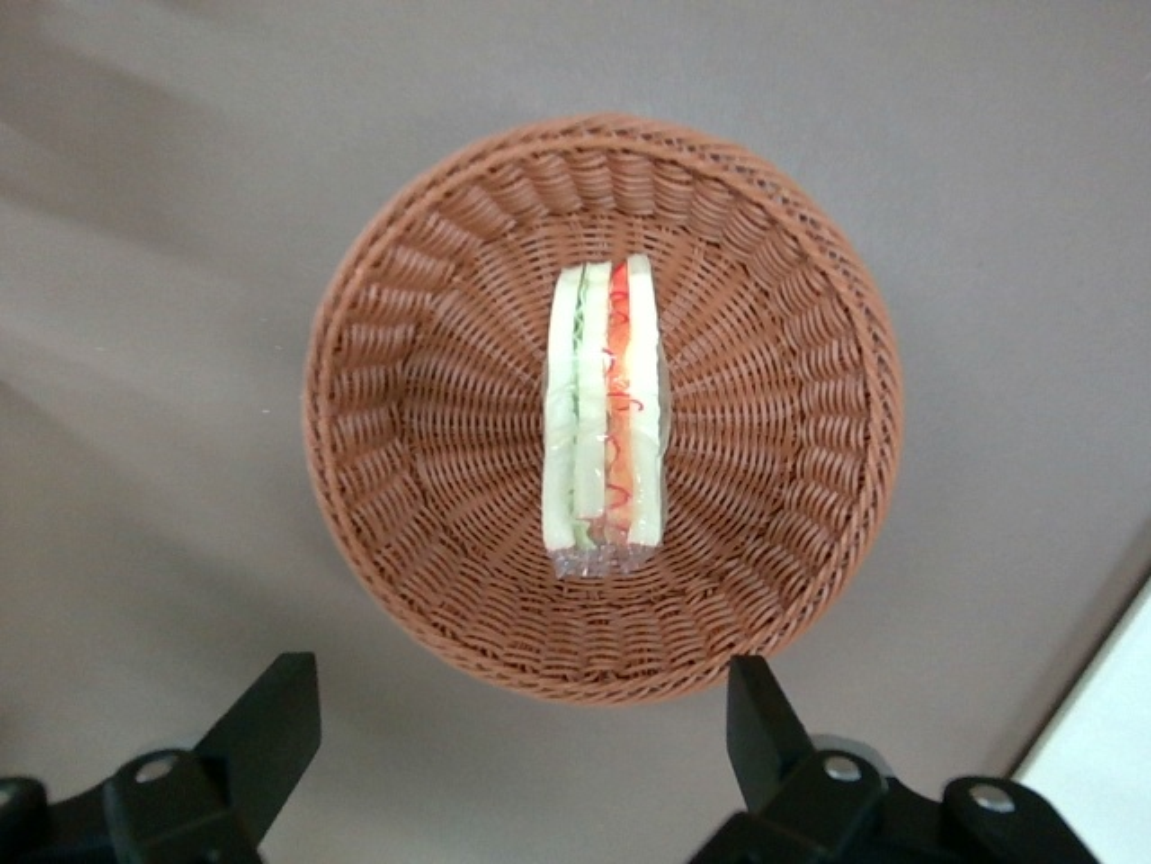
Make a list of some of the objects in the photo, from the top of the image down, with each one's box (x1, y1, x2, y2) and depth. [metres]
- brown wicker basket: [306, 115, 901, 704], 0.385 m
- wrapped sandwich: [541, 256, 669, 576], 0.276 m

